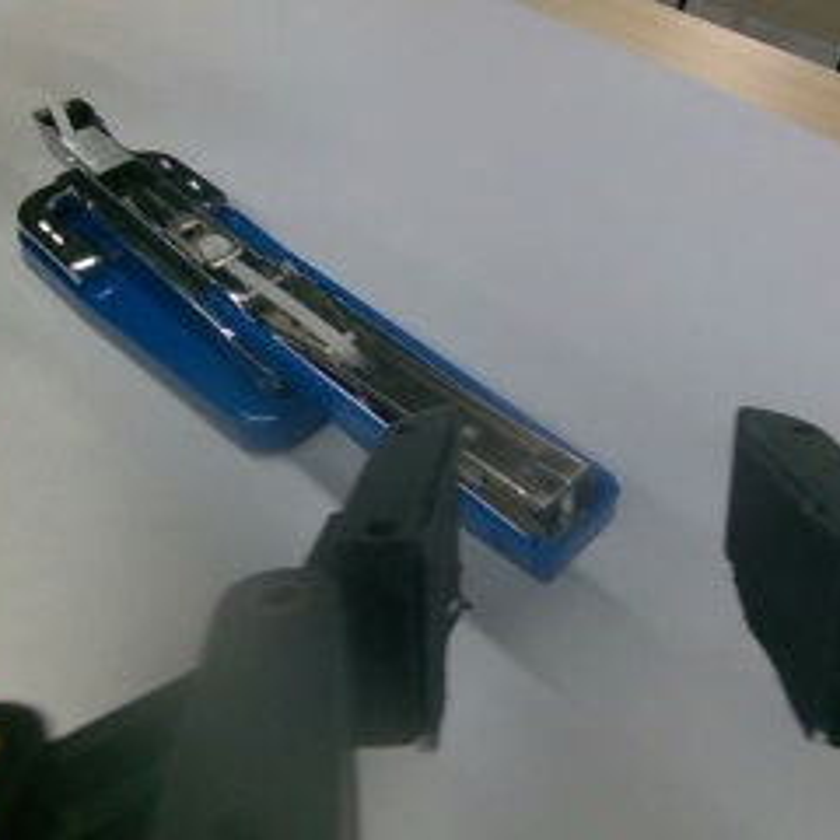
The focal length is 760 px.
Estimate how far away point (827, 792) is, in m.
0.150
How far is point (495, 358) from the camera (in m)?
0.223
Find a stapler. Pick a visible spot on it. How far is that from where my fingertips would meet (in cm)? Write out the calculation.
Where the fingertips would meet: at (587, 463), depth ≈ 11.2 cm
Stapler: at (313, 358), depth ≈ 17.6 cm
Ahead = object depth - fingertip depth = 17.6 - 11.2 = 6.4 cm
Right of the fingertips ≈ -5.8 cm
Down from the fingertips ≈ -2.1 cm
Straight-line distance = sqrt(ahead^2 + right^2 + down^2) = sqrt(6.4^2 + (-5.8)^2 + (-2.1)^2) = 8.9 cm
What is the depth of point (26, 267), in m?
0.242
